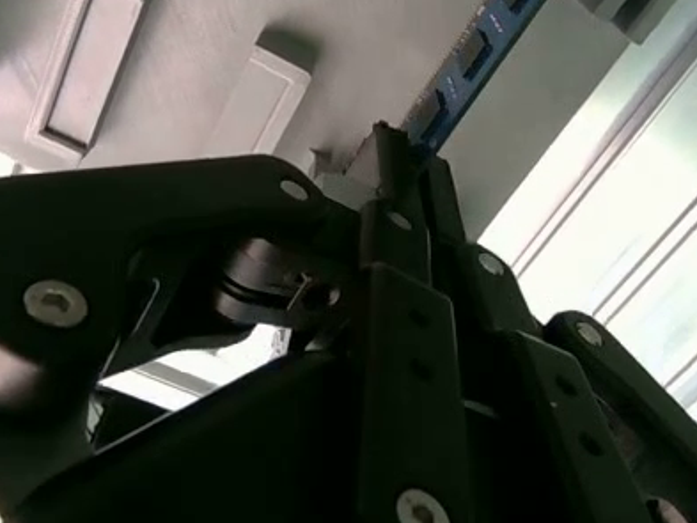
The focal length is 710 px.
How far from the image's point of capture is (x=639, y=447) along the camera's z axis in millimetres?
110

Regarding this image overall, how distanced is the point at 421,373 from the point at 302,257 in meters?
0.031

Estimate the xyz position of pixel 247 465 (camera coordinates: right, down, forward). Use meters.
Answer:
(-0.010, 0.021, 0.072)

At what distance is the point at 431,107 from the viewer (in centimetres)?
15.7

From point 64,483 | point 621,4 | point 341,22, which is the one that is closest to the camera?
point 64,483

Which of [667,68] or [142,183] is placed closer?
[142,183]

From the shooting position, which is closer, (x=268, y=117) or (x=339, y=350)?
(x=339, y=350)

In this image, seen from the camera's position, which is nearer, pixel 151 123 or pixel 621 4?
pixel 621 4

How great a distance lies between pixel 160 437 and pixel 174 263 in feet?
0.113

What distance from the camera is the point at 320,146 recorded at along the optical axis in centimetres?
20.9

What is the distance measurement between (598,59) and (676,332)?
0.113m

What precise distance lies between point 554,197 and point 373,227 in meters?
0.126

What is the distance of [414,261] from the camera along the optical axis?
0.376ft

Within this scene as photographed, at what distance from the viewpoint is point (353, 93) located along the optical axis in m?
0.200

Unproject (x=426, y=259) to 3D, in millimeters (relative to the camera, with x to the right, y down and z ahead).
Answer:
(13, 0, 118)

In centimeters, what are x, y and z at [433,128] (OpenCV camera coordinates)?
(1.9, -3.0, 15.7)

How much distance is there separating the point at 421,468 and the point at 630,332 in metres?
0.205

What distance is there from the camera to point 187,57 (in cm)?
19.5

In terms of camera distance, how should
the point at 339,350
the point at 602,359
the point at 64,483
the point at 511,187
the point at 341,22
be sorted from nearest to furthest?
the point at 64,483 → the point at 339,350 → the point at 602,359 → the point at 341,22 → the point at 511,187

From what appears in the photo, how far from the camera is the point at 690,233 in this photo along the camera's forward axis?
0.756ft

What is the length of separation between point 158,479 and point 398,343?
34mm

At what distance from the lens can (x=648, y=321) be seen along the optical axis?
25.2cm

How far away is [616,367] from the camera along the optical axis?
0.118 metres
